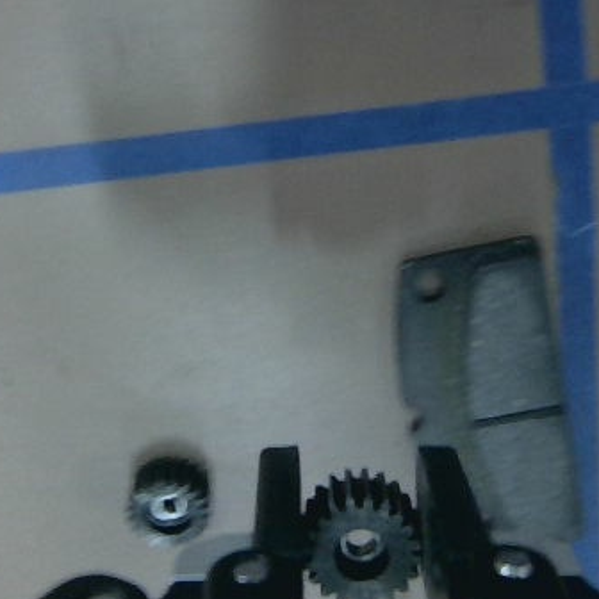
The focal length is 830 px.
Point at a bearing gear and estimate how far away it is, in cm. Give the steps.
Location: (362, 517)
Endpoints: (312, 541), (415, 535)
Size in the image = √((415 − 312)² + (541 − 535)²) = 103 px
Actual size ≈ 1.6 cm
Depth = focal length × actual size / size in the image = 830 × 1.6 / 103 = 12.9 cm
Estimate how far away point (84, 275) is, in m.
0.205
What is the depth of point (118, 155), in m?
0.195
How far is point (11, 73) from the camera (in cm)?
18.8
